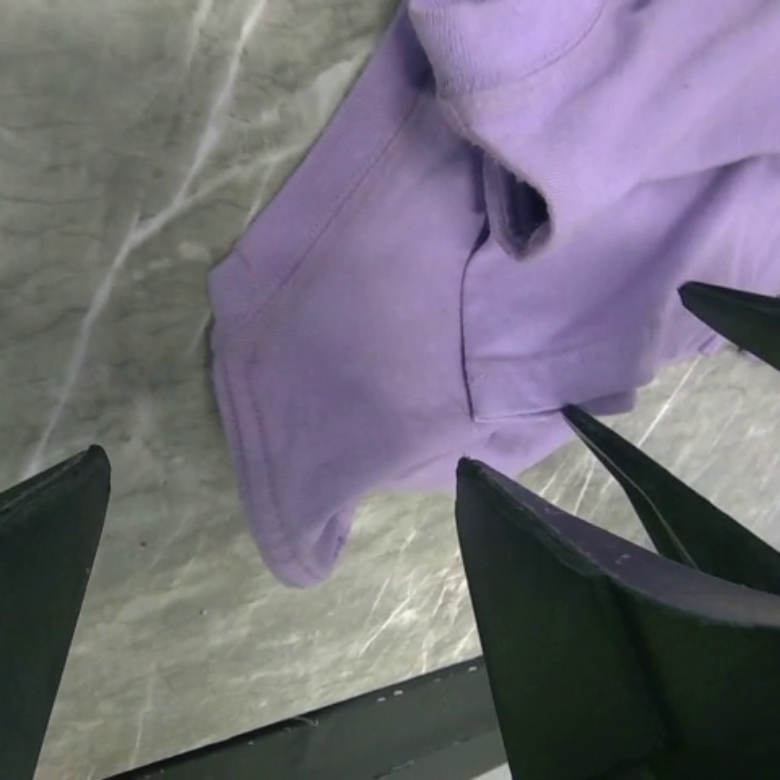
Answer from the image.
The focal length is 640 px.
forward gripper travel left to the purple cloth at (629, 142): 7.7 centimeters
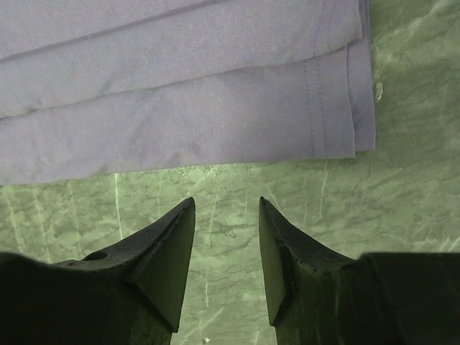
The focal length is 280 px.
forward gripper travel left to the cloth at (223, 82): 6.0 centimeters
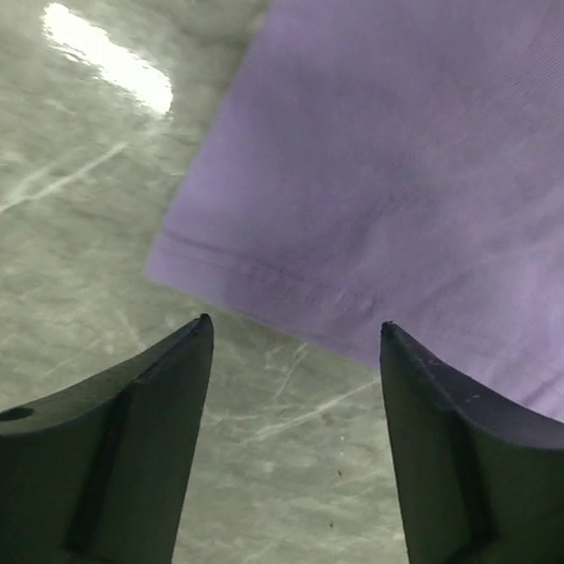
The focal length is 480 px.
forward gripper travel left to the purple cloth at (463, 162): 4.1 centimeters
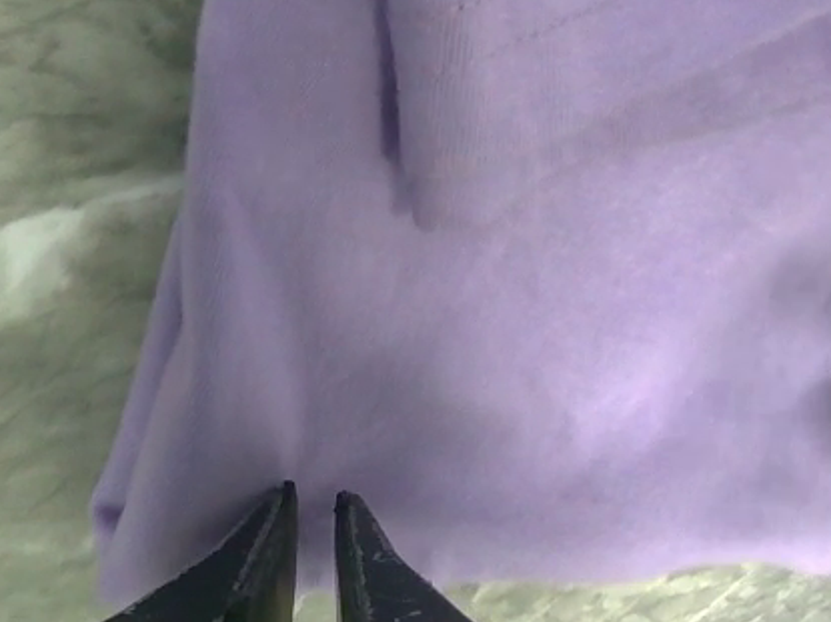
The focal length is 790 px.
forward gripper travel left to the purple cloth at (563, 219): 3.9 centimeters
